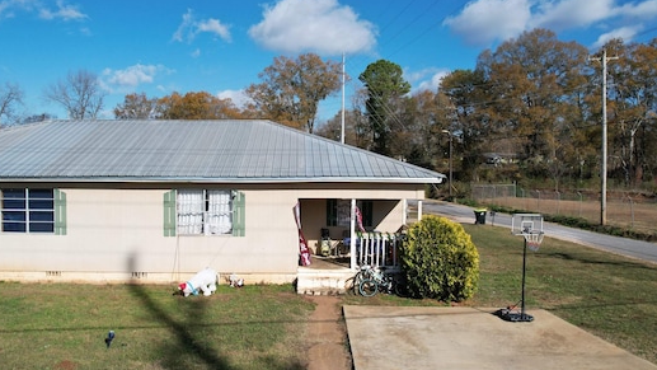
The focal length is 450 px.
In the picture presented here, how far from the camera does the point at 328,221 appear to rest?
12.4 m

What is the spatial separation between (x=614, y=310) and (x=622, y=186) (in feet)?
137

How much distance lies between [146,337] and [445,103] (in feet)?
150

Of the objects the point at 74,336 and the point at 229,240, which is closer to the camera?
the point at 74,336

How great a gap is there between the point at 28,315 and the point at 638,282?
13562mm

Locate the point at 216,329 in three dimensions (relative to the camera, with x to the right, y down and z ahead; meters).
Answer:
(-1.88, 2.43, 7.46)

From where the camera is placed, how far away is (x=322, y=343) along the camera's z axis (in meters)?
7.07

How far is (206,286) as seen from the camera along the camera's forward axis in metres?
9.52

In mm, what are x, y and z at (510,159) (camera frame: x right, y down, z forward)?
(21258, -2992, 53580)

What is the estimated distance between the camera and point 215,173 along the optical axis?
10258 millimetres

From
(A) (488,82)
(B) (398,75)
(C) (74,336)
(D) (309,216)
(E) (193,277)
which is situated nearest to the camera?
(C) (74,336)

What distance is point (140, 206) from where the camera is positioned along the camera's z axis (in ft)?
33.7

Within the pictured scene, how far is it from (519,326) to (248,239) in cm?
581

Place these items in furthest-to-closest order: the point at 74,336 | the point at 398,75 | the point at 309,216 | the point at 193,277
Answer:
the point at 398,75, the point at 309,216, the point at 193,277, the point at 74,336

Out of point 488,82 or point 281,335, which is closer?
point 281,335

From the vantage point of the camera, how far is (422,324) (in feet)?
25.8

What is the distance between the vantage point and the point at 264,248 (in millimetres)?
10361

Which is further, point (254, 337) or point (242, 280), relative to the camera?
point (242, 280)

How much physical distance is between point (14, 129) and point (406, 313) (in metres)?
12.1

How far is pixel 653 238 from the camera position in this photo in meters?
19.3

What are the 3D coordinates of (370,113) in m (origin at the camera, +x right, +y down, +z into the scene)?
(5.04, -8.66, 54.69)

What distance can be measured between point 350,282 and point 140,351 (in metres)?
4.70

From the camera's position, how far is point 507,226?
24.9 m
